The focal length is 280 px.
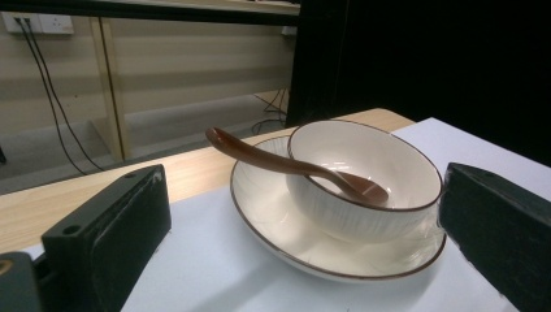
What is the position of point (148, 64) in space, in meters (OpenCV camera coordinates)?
(-0.560, -0.408, 1.249)

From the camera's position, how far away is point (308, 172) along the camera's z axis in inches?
6.87

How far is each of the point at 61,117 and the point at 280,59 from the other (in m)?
1.206

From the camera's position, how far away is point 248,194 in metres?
0.239

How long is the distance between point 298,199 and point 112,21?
4.025ft

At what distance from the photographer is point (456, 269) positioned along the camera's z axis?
0.732 ft

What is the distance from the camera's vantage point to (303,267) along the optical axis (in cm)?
17.1

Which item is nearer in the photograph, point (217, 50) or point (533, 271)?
point (533, 271)

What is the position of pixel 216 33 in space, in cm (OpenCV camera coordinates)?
(-29.0, -61.4, 140.5)

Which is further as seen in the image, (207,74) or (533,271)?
(207,74)

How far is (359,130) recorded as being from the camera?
0.836 feet

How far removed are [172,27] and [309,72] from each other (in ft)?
2.163

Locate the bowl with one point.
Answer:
[378, 155]

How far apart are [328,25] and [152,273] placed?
131.0 cm

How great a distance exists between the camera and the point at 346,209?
168mm

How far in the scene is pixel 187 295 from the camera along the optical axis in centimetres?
17.4

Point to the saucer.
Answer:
(273, 241)

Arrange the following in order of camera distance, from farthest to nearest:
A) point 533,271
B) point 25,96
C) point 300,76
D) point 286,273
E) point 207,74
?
point 207,74 → point 300,76 → point 25,96 → point 286,273 → point 533,271

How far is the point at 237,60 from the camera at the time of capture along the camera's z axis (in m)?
1.569
